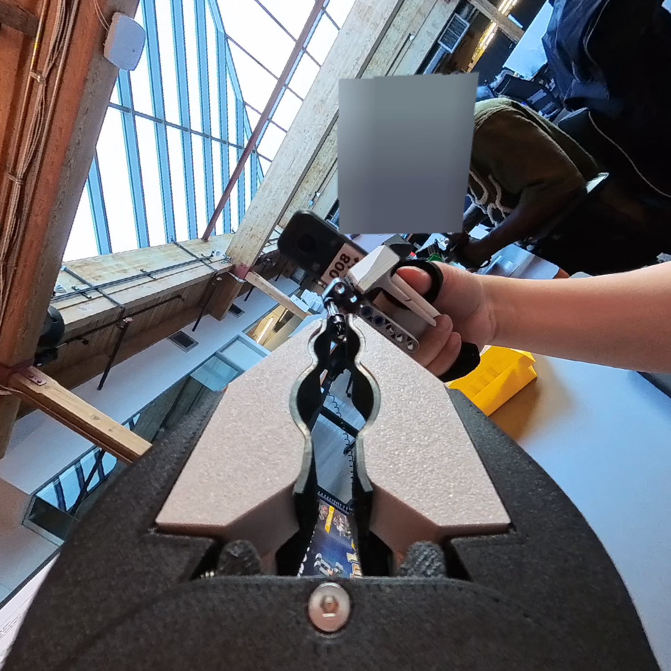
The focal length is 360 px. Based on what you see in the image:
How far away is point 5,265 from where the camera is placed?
258.3 cm

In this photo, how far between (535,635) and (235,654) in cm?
3.9

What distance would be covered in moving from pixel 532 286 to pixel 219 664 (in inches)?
12.45

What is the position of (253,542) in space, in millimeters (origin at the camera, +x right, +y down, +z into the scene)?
(-15, 39, 65)

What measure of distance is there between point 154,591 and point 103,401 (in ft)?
18.742

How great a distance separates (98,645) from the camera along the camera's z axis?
0.045m

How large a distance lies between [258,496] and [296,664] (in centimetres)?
2.8

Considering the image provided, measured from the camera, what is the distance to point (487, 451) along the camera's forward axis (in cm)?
7.6

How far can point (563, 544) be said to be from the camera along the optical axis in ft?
0.192

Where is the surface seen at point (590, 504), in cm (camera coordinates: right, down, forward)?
(28.0, 18.8, 38.4)

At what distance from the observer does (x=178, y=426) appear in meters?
0.084

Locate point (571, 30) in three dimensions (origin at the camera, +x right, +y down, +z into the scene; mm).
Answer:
(558, -712, 889)

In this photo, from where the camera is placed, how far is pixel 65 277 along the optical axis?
430.8 centimetres

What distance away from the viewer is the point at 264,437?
81 millimetres

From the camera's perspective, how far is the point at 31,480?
3.642 metres

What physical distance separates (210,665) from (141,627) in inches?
0.44

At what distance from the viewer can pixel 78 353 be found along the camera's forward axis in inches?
188.96

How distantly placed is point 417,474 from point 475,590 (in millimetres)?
23
